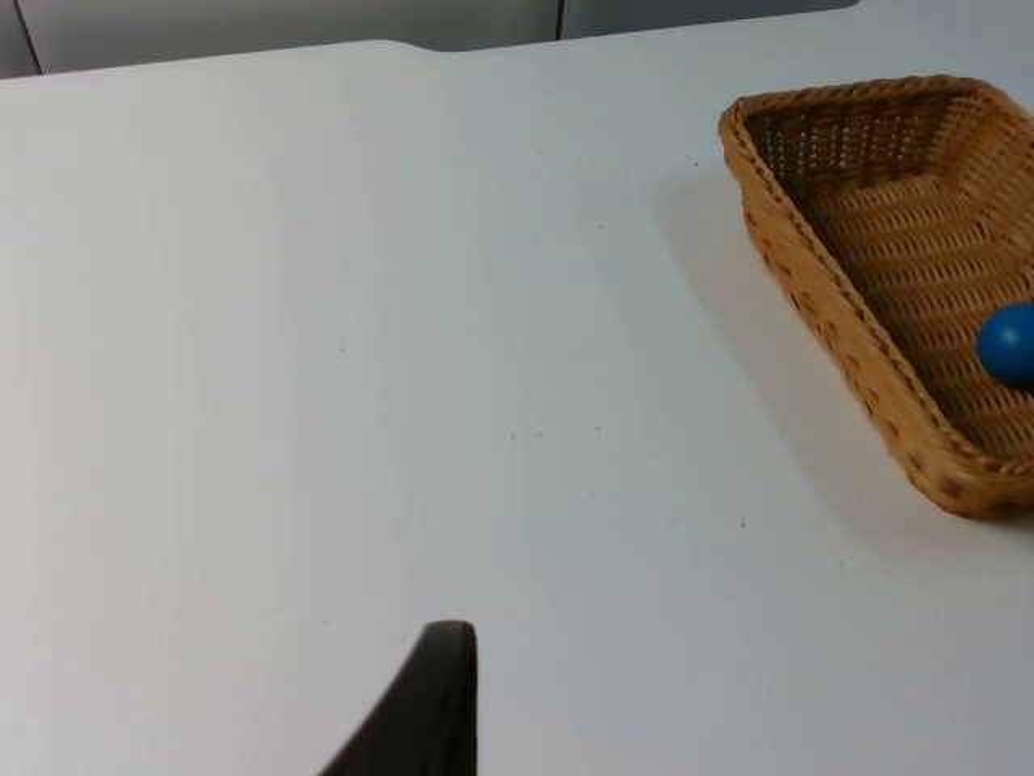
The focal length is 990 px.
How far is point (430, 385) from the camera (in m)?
0.531
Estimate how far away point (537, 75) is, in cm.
74.0
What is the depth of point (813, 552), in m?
0.472
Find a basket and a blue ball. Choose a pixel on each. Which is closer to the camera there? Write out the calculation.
Basket: at (889, 189), depth ≈ 64.8 cm
Blue ball: at (1007, 332), depth ≈ 52.6 cm
Compare the depths: 52.6 < 64.8
Answer: blue ball
